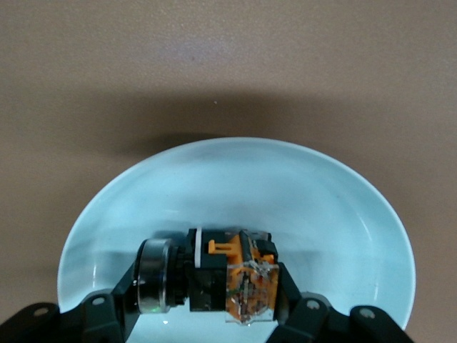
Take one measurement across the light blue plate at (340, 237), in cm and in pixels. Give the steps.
Actual size ≈ 15.9 cm
Opposite edges: (77, 220), (407, 236)
Size in the image = √((407 − 77)² + (236 − 220)²) = 330 px
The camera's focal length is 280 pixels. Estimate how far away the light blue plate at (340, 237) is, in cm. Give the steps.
Distance from the camera = focal length × actual size ÷ size in the image = 280 × 15.9 ÷ 330 = 13.5 cm
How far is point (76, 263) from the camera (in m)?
0.143
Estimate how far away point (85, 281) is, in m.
0.149
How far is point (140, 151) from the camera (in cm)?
13.7
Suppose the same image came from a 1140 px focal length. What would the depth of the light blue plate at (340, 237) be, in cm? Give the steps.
Distance from the camera = focal length × actual size ÷ size in the image = 1140 × 15.9 ÷ 330 = 54.9 cm
